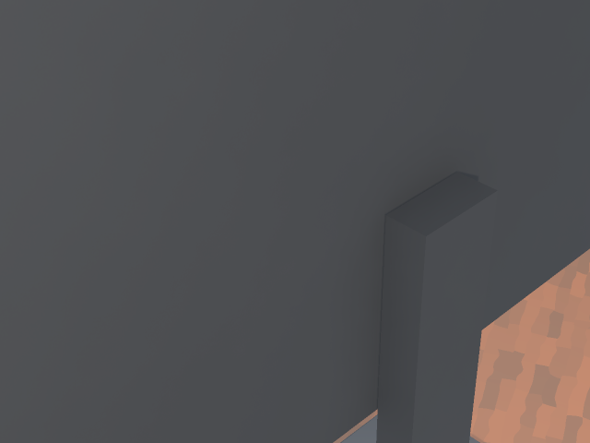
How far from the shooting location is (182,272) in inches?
16.56

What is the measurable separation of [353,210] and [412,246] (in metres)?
0.04

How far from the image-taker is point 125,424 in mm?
433

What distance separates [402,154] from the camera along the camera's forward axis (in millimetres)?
498

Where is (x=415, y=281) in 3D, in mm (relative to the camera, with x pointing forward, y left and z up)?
(510, -58, -29)

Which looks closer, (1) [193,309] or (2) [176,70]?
(2) [176,70]

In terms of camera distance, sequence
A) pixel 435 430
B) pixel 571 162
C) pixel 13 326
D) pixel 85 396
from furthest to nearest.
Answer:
pixel 571 162 → pixel 435 430 → pixel 85 396 → pixel 13 326

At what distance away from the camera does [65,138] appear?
35.1 cm

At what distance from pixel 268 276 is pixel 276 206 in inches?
1.37

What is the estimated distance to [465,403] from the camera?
597mm

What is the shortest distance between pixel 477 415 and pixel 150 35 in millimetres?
507

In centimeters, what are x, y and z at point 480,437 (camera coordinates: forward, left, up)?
(76.6, -13.5, -15.6)

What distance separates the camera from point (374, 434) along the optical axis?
75.6cm

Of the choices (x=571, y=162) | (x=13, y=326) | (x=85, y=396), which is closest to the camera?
(x=13, y=326)

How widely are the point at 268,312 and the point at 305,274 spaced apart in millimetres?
25

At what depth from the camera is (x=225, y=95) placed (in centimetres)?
39.7

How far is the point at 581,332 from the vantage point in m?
0.86

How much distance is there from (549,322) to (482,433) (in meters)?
0.14

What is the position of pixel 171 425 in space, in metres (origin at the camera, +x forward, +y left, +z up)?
(0.456, 0.053, -0.088)

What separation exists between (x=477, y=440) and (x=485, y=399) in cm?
5.3

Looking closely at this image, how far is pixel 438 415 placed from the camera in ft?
1.90

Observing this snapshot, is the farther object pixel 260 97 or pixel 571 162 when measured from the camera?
pixel 571 162
